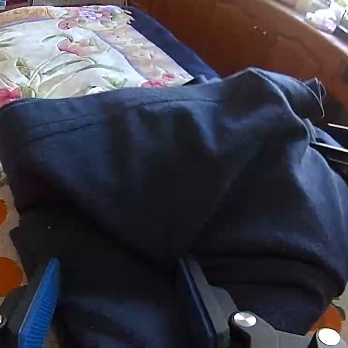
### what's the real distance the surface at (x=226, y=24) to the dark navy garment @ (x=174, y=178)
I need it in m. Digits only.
1.444

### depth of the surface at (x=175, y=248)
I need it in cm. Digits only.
11.6

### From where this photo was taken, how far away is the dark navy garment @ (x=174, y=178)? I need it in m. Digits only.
0.125

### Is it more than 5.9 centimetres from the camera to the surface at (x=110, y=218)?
yes

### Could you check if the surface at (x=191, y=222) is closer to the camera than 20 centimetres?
yes

